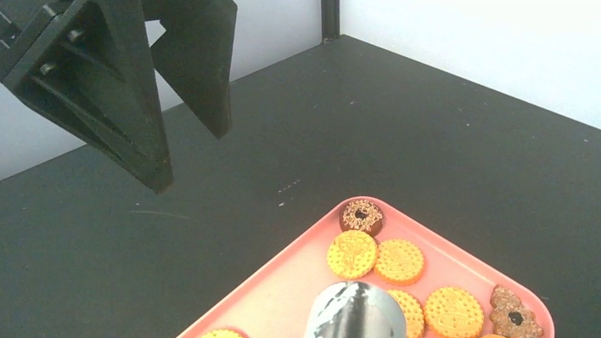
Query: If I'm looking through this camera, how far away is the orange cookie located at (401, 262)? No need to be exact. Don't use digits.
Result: Thirteen inches.
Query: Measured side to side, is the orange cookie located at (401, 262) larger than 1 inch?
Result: Yes.
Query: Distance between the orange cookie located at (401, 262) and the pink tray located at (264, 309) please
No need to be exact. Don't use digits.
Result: Five inches.
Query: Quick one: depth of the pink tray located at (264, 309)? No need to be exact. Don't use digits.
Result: Twelve inches.
